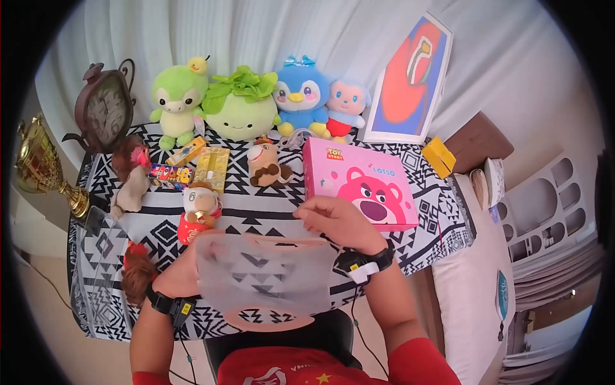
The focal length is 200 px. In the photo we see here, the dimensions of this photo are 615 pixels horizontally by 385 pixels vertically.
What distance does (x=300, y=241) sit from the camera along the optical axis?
429 millimetres

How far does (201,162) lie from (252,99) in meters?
0.188

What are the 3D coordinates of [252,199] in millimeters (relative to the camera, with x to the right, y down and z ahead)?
(-135, -2, 447)

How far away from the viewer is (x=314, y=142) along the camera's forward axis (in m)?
0.493

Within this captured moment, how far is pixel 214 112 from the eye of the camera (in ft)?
1.233

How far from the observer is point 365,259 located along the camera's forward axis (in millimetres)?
307

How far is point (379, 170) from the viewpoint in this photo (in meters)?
0.532

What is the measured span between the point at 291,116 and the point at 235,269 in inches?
16.25

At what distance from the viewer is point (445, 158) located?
0.795 metres

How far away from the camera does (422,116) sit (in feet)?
2.338

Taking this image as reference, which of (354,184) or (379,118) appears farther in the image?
(379,118)

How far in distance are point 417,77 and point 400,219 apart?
1.851 feet

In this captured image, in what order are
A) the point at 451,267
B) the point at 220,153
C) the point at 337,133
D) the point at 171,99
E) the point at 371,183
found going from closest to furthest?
the point at 171,99, the point at 220,153, the point at 371,183, the point at 337,133, the point at 451,267

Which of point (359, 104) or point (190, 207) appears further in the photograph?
point (359, 104)

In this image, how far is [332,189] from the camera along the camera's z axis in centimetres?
44.5

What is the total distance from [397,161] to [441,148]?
17.26 inches

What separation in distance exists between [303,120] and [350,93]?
15.9cm

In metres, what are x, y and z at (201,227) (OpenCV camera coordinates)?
(-0.210, 0.053, 0.339)

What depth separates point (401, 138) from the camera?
74.6 cm

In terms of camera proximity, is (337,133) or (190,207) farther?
(337,133)

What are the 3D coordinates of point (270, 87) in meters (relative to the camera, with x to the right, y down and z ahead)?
(-0.080, -0.229, 0.351)

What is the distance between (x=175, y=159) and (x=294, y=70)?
378 mm

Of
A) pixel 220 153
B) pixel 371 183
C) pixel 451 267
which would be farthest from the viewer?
pixel 451 267
